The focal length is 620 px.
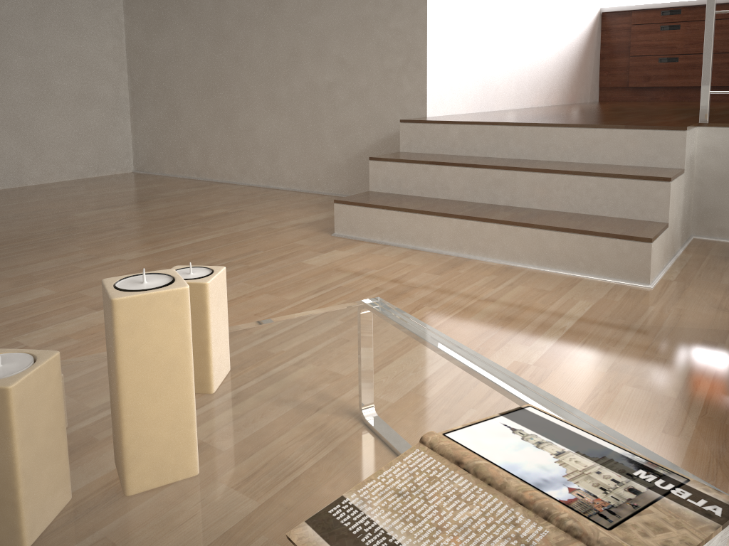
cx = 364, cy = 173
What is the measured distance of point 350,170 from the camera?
3.42 meters

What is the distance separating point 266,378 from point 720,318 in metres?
1.35

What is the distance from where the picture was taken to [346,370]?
0.79 meters

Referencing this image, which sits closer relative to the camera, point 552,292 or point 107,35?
point 552,292

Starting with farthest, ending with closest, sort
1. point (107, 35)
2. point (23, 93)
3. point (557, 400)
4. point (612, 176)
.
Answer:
point (107, 35)
point (23, 93)
point (612, 176)
point (557, 400)

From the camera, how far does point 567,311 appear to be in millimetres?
1679

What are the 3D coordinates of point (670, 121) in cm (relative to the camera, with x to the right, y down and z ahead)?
(122, -21, 248)

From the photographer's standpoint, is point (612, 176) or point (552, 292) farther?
point (612, 176)

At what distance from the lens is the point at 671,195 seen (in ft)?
6.73

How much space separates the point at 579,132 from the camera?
7.96 ft

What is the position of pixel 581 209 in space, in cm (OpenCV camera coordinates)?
(77, 13, 221)

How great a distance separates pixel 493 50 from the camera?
145 inches

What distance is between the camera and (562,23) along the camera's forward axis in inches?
181

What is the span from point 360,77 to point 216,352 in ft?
8.78

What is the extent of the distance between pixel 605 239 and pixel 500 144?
79cm

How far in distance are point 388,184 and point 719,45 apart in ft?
11.9

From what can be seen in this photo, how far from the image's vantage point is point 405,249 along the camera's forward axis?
2335mm

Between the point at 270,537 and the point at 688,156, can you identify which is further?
the point at 688,156

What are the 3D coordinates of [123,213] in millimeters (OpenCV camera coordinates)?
(-1187, 198, 3070)

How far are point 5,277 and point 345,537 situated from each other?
1.98m

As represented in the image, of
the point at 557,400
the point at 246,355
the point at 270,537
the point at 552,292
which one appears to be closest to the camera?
the point at 270,537

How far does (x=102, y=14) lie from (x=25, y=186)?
1.29 metres

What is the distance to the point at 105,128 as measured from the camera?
4.41 meters
